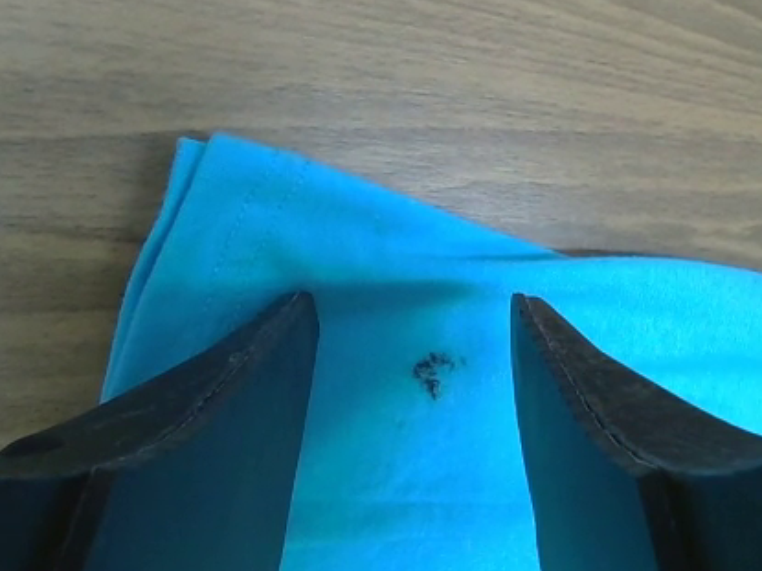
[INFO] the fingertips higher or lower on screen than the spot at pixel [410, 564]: higher
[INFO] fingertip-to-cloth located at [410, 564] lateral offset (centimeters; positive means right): -0.1
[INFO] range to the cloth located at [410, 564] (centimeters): 17.0
